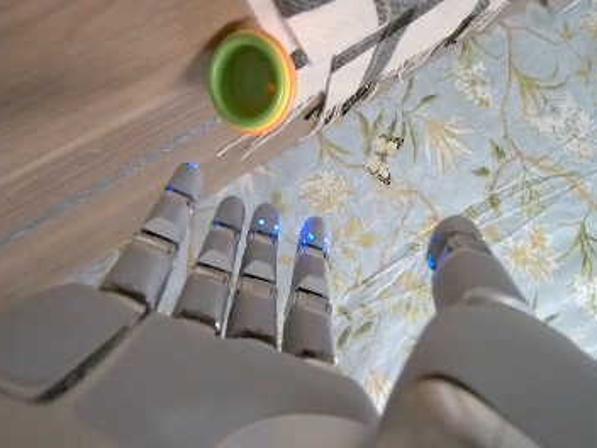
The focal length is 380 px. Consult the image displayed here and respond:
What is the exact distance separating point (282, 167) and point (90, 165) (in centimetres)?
37.4

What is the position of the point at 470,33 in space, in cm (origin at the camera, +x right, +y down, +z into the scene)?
(30.6, -31.2, 70.6)

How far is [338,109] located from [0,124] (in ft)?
1.525

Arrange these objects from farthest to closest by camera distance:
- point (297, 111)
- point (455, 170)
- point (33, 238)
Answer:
point (455, 170) > point (297, 111) > point (33, 238)

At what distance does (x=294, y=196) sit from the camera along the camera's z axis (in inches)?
24.74

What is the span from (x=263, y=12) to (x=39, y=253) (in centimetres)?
32.8

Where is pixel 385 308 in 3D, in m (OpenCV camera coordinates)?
(0.147, 0.132, 0.632)

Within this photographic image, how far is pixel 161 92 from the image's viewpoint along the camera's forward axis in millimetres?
253

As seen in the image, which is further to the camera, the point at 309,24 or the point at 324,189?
the point at 324,189

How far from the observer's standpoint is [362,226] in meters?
0.644

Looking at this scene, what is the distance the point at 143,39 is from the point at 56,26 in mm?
45

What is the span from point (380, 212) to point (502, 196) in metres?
0.239

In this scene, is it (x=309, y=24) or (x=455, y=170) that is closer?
(x=309, y=24)

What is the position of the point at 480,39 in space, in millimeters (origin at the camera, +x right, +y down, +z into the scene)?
(342, -318, 745)

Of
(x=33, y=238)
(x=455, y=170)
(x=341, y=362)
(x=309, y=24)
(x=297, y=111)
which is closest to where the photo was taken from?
(x=309, y=24)

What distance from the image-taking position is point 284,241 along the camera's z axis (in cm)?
61.4

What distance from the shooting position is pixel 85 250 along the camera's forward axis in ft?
1.538

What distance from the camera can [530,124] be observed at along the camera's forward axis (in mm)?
737

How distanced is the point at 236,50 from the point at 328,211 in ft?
1.370

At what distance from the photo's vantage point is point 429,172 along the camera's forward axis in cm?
68.3

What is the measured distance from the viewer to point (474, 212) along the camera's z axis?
689mm

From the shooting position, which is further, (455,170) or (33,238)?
(455,170)

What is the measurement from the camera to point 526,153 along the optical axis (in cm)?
72.7
